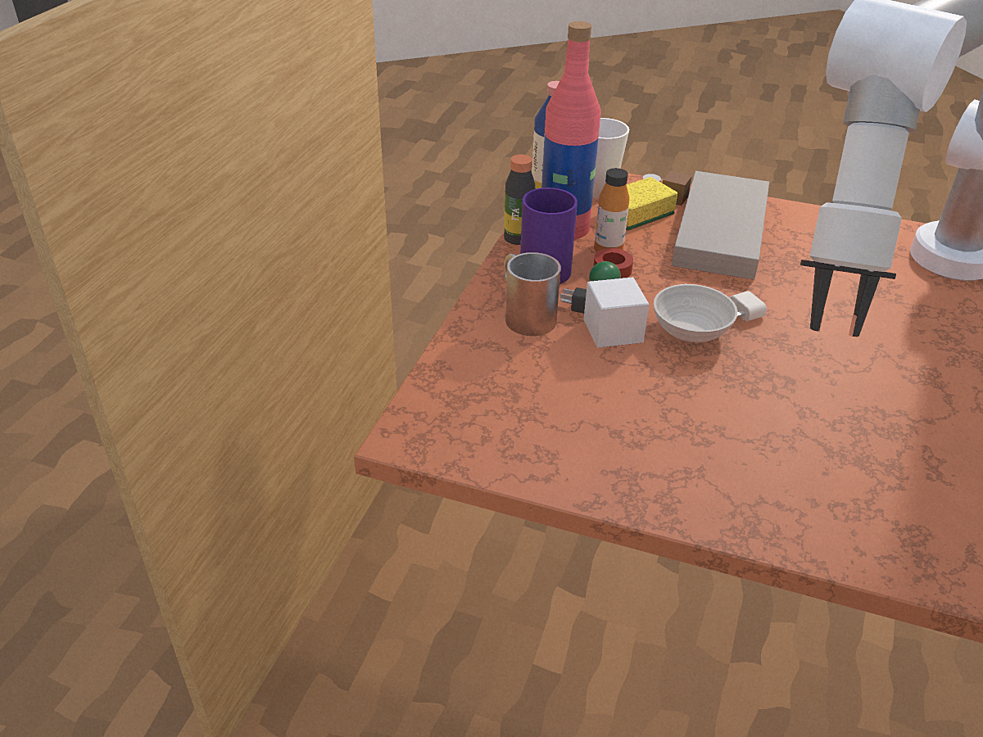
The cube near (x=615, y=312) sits 111.0 centimeters from the camera.
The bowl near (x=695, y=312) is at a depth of 119.2 centimeters.
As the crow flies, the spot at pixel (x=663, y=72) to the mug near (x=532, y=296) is 328.5 centimeters.
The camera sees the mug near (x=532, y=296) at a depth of 112.1 centimeters.
